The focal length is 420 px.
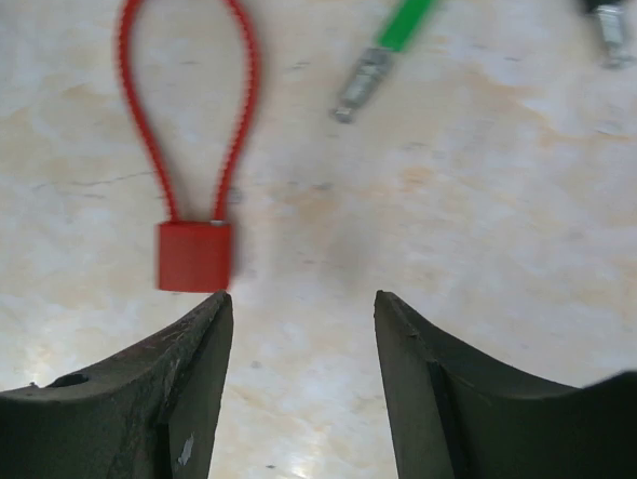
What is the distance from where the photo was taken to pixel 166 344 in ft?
0.310

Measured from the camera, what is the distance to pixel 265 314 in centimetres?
21.6

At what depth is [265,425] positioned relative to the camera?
235mm

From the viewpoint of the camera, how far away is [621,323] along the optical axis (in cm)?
21.0

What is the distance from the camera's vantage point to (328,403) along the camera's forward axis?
0.752 feet

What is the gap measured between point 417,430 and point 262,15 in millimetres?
169

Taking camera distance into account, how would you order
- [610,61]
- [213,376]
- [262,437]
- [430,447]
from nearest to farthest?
[430,447], [213,376], [610,61], [262,437]

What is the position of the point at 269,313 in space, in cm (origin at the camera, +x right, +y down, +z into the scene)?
(-2.5, 3.8, 21.6)

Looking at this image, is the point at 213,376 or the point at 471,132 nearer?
the point at 213,376

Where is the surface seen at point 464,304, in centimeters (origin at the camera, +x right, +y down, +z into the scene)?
(7.3, 3.2, 21.1)

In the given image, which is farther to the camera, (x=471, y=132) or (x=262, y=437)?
(x=262, y=437)

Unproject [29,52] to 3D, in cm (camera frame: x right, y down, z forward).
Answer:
(-12.9, -8.3, 18.7)

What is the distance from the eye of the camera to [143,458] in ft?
0.218

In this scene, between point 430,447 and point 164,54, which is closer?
point 430,447

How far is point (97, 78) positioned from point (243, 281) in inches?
4.51

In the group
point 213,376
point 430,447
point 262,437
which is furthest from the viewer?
point 262,437

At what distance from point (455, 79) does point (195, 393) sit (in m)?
0.161

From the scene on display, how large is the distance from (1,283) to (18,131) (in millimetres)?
81

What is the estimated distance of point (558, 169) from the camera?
19.1 cm

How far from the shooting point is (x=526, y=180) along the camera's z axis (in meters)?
0.193

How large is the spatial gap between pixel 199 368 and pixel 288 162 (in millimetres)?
117

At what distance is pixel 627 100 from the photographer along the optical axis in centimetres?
18.2
